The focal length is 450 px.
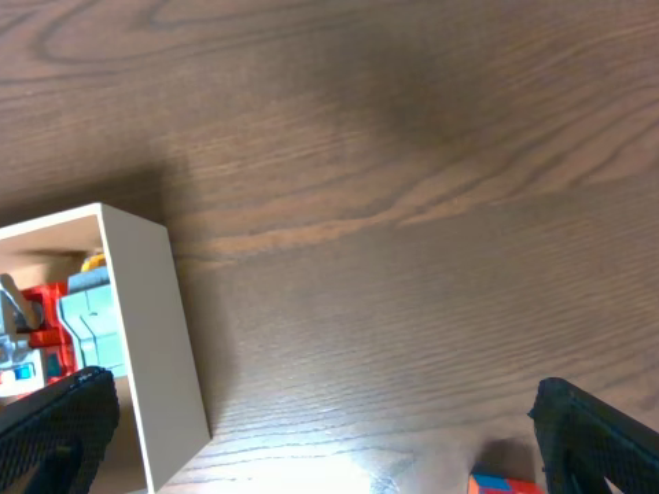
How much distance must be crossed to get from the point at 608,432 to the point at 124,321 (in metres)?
0.262

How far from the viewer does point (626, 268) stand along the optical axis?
351mm

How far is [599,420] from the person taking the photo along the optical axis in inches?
2.92

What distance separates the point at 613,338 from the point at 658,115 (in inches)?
7.28

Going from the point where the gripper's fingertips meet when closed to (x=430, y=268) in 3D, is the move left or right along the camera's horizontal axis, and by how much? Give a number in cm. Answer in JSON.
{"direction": "right", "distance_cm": 8.3}

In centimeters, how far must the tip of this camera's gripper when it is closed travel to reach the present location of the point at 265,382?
28.2

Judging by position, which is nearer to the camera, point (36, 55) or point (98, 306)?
point (98, 306)

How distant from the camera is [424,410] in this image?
35.0 cm

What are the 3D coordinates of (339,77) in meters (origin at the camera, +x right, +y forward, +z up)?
(0.009, 0.389, 0.148)

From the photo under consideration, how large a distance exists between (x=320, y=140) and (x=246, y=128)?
0.219 ft

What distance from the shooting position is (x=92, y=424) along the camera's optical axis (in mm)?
89

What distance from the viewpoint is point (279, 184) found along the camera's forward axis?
381mm

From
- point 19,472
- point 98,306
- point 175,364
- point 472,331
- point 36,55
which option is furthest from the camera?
point 36,55

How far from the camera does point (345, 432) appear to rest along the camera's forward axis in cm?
35.2

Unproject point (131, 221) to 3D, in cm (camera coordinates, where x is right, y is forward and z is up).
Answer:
(-14.1, 31.4, 1.8)

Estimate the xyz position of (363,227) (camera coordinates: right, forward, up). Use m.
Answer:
(0.028, 0.371, 0.017)

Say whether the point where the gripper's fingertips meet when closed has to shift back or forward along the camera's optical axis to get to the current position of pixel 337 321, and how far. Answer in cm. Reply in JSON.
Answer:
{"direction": "forward", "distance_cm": 26.8}

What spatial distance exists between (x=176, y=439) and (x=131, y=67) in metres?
0.324

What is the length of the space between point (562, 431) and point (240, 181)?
0.335 m

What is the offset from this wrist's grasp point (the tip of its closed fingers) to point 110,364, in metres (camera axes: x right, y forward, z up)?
(-0.150, 0.211, -0.047)

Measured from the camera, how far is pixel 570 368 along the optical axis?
34.6 cm

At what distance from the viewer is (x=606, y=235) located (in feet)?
1.167

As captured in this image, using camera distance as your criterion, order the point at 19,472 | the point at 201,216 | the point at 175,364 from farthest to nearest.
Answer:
the point at 201,216 → the point at 175,364 → the point at 19,472

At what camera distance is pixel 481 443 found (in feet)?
1.128

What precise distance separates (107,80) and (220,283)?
219 millimetres

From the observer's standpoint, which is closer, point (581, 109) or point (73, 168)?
point (581, 109)

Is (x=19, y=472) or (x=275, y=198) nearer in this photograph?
(x=19, y=472)
